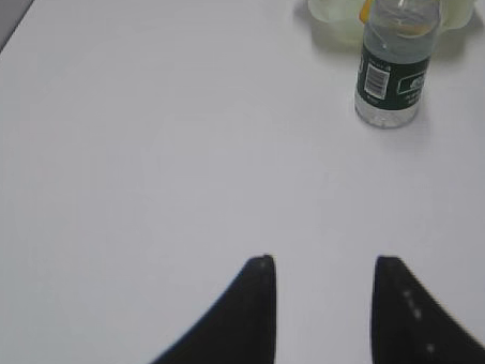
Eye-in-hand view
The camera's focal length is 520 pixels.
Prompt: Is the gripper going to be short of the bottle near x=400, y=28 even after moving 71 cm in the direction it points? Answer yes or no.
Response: No

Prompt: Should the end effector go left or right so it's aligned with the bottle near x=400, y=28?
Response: Hmm, right.

